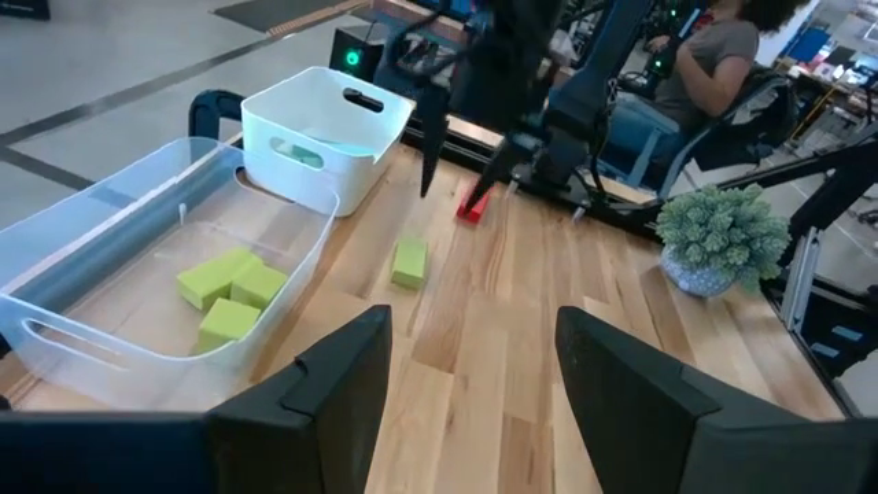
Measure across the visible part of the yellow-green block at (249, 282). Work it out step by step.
Actual span: about 3.2 cm
Edge pixels: (235, 277), (276, 293)
Span in the image = sqrt((276 - 235)^2 + (293 - 277)^2) = 44 px
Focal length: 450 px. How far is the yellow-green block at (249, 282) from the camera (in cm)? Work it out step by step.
Depth = focal length * actual span / span in the image = 450 * 3.2 / 44 = 32.7 cm
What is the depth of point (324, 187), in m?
0.448
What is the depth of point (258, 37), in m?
3.147
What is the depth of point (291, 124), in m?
0.535
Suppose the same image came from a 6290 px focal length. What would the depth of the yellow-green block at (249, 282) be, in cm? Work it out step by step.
Depth = focal length * actual span / span in the image = 6290 * 3.2 / 44 = 457.5 cm
